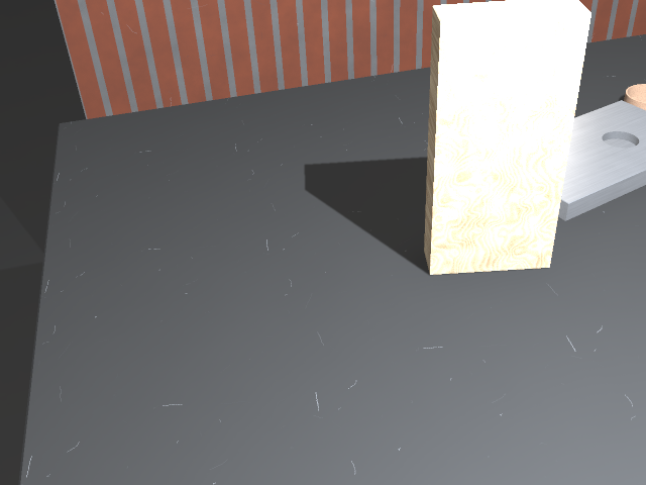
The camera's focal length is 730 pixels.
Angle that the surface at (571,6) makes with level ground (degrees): 0
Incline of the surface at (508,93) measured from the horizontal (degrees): 90
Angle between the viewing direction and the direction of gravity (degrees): 54
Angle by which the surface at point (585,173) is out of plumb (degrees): 90
